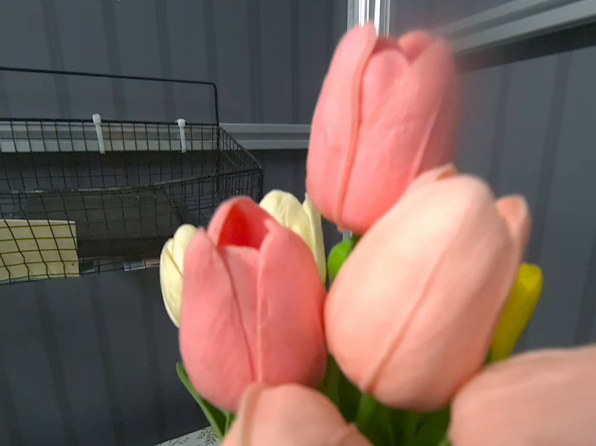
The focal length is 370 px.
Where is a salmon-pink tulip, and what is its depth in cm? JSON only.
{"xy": [251, 328], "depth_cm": 7.4}
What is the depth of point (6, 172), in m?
0.387
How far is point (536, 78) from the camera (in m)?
0.357
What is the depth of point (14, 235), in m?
0.279
